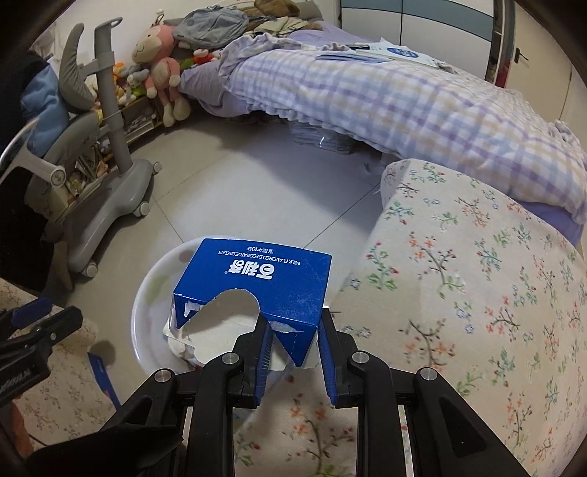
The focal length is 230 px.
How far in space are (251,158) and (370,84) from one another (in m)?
0.593

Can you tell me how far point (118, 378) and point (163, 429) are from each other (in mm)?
650

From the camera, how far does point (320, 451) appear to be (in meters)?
0.124

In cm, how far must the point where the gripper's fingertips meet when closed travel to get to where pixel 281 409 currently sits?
8.5

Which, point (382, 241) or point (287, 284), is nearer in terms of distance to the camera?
point (287, 284)

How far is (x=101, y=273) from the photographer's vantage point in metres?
0.599

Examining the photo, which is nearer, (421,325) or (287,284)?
(287,284)

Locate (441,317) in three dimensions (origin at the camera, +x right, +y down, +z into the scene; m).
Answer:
(0.133, 0.053, 0.169)

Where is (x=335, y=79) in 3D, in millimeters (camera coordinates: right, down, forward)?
(95, -422, 403)

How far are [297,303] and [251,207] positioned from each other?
625mm

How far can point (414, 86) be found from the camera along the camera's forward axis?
312mm

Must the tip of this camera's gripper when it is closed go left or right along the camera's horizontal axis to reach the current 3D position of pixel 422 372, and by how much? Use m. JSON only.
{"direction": "right", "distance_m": 0.045}

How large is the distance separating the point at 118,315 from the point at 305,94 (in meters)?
0.818

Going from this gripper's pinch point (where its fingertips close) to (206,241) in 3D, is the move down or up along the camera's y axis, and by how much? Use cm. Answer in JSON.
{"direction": "up", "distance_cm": 4.8}

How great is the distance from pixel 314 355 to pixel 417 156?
427 millimetres

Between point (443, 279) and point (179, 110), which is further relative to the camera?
point (179, 110)

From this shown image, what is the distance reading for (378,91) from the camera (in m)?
0.360

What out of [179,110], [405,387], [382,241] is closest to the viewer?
[405,387]

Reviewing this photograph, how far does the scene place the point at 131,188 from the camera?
680 millimetres

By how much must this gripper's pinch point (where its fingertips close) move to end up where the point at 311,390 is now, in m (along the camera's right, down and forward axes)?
(0.011, 0.067, 0.026)

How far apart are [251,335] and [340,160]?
2.772ft

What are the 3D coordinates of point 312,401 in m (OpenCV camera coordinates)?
(0.013, 0.111, 0.150)

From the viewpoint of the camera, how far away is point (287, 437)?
13.4 cm

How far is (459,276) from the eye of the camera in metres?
0.187

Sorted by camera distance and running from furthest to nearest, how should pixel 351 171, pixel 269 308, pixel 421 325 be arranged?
pixel 351 171 > pixel 421 325 > pixel 269 308

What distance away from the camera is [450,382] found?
0.137 meters

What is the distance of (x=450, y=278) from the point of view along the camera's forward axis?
0.616 ft
